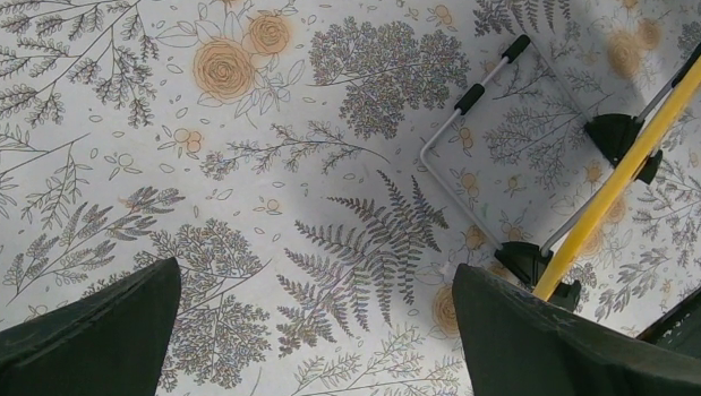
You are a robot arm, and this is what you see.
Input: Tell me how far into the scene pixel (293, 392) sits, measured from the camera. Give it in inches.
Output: 12.4 in.
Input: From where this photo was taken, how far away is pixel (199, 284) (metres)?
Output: 0.296 m.
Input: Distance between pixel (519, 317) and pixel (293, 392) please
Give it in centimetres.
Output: 24.8 cm.
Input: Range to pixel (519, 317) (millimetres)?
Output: 101 mm.
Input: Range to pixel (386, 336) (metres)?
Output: 0.344 m.
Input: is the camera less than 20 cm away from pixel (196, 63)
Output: No.
